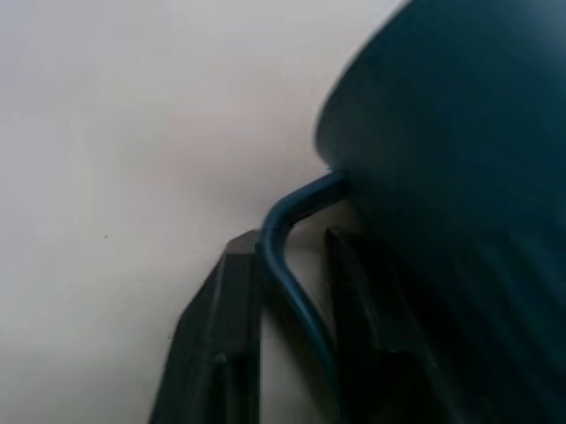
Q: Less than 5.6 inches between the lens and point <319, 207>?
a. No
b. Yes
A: b
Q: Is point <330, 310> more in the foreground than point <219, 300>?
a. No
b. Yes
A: a
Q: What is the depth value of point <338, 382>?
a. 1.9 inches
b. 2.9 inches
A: b
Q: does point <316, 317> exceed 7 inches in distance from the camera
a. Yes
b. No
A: b
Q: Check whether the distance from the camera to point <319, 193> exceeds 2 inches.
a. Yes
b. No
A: a
